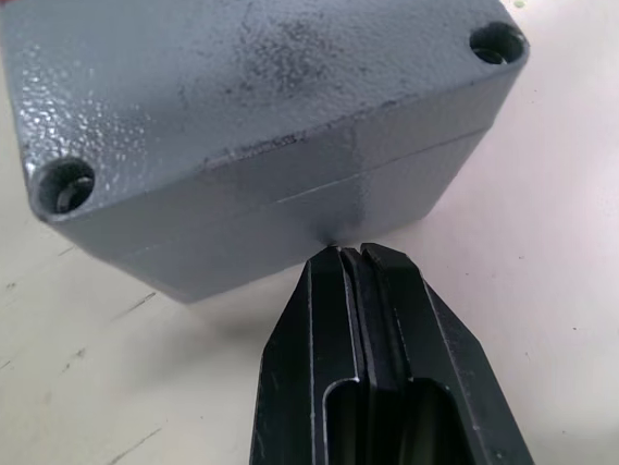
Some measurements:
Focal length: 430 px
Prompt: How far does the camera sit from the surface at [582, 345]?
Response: roughly 0.100 m

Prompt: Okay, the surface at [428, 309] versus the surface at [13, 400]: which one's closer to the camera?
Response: the surface at [428, 309]

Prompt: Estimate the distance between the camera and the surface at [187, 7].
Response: roughly 0.065 m

